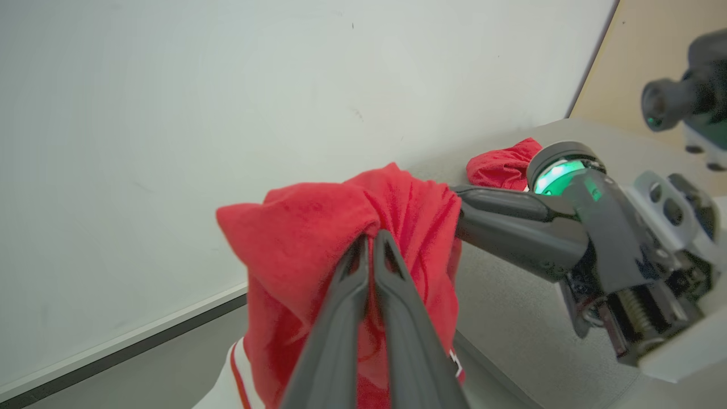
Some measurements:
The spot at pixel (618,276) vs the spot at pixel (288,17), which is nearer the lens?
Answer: the spot at pixel (618,276)
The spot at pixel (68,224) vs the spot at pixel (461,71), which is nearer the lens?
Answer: the spot at pixel (68,224)
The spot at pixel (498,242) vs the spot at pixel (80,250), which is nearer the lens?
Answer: the spot at pixel (498,242)
